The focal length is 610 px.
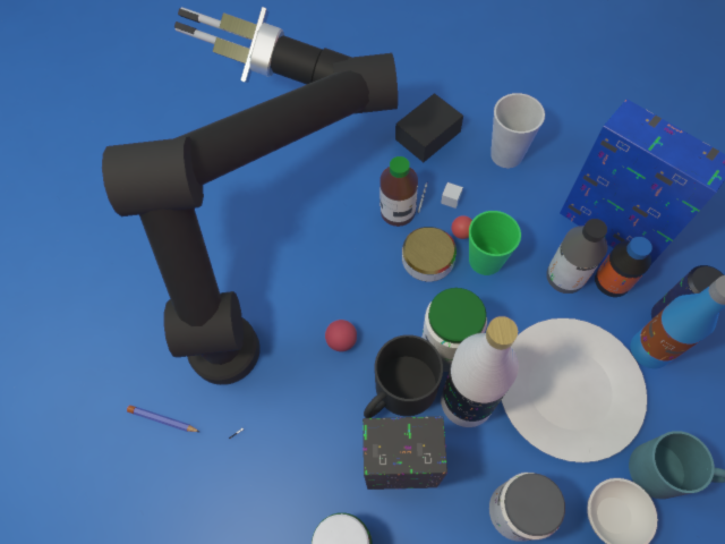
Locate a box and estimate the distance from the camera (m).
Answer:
(403,452), 0.703 m

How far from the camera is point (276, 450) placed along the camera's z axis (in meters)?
0.865

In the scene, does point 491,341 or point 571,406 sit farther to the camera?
point 571,406

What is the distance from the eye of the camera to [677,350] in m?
0.818

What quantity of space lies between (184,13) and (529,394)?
0.740 meters

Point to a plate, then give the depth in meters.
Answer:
[576, 391], 0.881 meters

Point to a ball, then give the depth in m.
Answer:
(341, 336), 0.886 m

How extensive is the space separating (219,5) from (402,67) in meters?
0.410

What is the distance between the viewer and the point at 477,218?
912 millimetres

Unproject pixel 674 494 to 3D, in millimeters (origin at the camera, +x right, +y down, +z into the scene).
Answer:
(397, 283, 769)

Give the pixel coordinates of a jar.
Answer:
(527,507)

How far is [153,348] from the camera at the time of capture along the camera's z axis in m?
0.937

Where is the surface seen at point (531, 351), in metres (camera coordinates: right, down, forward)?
(0.252, 0.119, 0.904)

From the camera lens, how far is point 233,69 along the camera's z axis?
1.173 meters

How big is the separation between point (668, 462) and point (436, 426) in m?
0.366

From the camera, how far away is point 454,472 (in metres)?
0.844

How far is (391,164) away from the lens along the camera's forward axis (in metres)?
0.905

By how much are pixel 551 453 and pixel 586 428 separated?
67 millimetres

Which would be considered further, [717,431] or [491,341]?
[717,431]

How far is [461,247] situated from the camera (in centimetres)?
99.2

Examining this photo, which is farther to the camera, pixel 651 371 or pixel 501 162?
pixel 501 162
